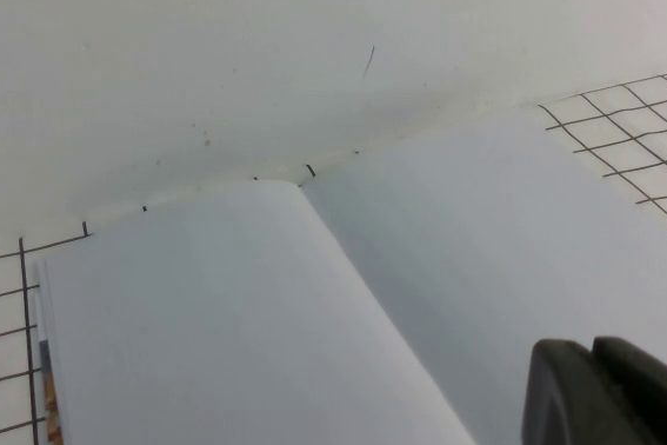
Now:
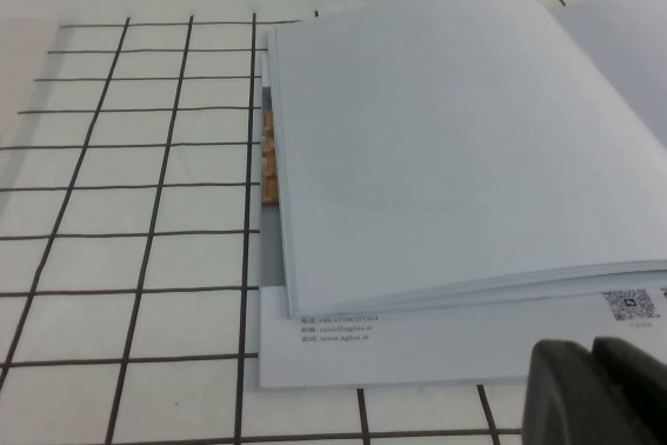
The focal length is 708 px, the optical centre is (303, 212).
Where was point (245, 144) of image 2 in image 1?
[29, 424]
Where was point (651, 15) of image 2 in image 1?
[382, 185]
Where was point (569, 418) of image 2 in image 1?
on the gripper
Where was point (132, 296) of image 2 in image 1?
out of view
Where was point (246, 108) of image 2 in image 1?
[25, 374]
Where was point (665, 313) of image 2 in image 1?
out of view
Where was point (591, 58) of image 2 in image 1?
[340, 239]
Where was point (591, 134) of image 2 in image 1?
[345, 347]
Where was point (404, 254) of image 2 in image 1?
out of view
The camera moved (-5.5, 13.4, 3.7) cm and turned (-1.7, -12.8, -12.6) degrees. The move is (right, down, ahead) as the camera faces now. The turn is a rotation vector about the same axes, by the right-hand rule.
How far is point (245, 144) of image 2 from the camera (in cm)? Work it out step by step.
Same point in image 1: (29, 424)
Lens distortion: small
Corrected for the turn = (29, 424) rotated by (1.7, 12.8, 12.6) degrees = (165, 345)
Shift in y = 345 − 144 = 201 px
Pixels from centre = 345 − 212 = 133 px
Depth = (focal length × move down − pixels from centre × move ahead) ÷ shift = (708 × 13.4 − 133 × 3.7) ÷ 201 = (9487.2 − 492.1) ÷ 201 = 8995.1 ÷ 201 = 44.8 cm
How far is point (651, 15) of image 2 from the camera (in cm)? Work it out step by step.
Same point in image 1: (382, 185)
Lens distortion: small
Corrected for the turn = (382, 185) rotated by (1.7, 12.8, 12.6) degrees = (555, 199)
Shift in y = 199 − 15 = 184 px
Pixels from centre = 199 − 212 = -13 px
Depth = (focal length × move down − pixels from centre × move ahead) ÷ shift = (708 × 13.4 − (-13) × 3.7) ÷ 184 = (9487.2 − (-48.1)) ÷ 184 = 9535.3 ÷ 184 = 51.8 cm
